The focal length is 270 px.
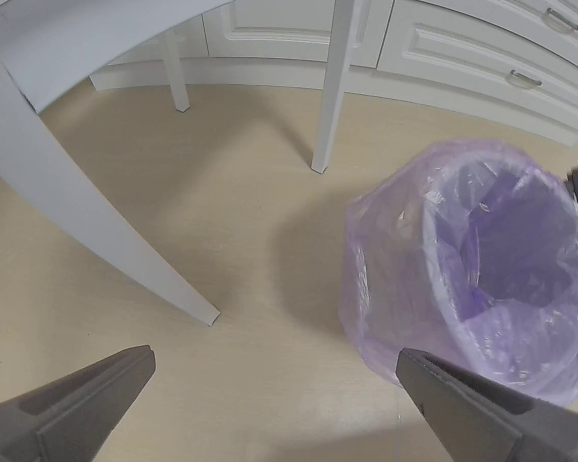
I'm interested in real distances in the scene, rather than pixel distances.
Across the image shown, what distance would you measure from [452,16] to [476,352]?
2.063 feet

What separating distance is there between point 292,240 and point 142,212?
0.282 meters

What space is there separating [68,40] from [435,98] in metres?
0.776

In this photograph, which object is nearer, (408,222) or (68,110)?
(408,222)

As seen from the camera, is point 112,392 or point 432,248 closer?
point 112,392

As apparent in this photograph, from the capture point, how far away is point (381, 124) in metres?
0.582

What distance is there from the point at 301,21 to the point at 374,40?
0.166 m

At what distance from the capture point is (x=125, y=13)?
0.069 metres

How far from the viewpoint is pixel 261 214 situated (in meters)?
0.456

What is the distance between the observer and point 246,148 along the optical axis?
20.72 inches

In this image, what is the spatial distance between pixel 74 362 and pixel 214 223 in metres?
0.331

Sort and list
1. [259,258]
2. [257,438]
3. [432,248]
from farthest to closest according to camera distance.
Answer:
[259,258] → [257,438] → [432,248]

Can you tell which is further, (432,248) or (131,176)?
(131,176)

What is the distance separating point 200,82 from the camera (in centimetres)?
62.7

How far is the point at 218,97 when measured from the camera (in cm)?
60.7

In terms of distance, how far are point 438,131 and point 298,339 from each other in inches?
22.98

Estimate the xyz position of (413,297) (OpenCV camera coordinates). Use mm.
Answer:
(88, 47, 176)

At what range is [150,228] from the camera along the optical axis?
1.425 feet

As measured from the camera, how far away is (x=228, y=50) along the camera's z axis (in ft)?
1.754

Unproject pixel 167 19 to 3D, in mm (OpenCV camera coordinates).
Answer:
(-50, -89, 85)

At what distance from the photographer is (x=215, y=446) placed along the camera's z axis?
28.7 centimetres

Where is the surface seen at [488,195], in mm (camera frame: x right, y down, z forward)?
(212, -36, 243)

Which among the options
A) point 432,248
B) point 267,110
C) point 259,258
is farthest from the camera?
point 267,110
